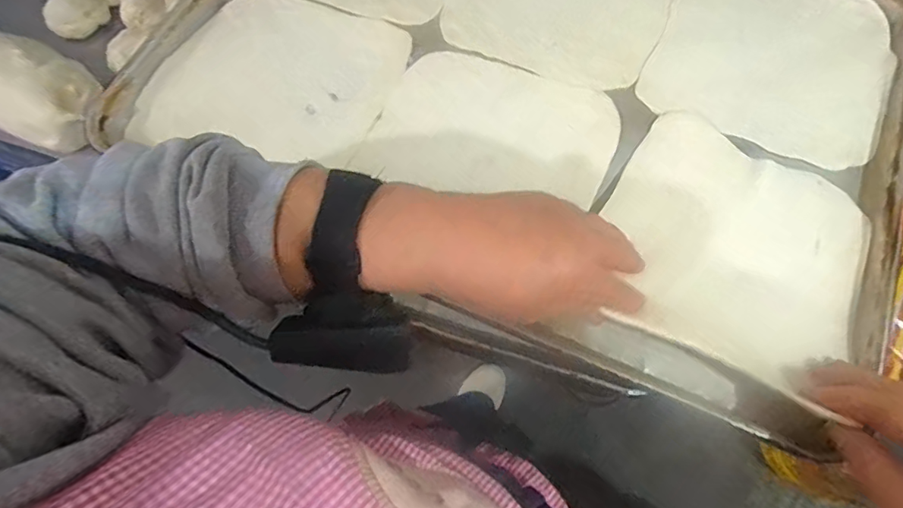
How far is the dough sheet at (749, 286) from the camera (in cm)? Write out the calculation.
Opposite edges: (599, 211), (848, 328)
Real size ≈ 19.6 cm
Size in pixels = sqrt((848 - 599)^2 + (328 - 211)^2) = 275 px
Focal length ≈ 500 px
Depth = focal length * real size / size in pixels = 500 * 19.6 / 275 = 35.6 cm
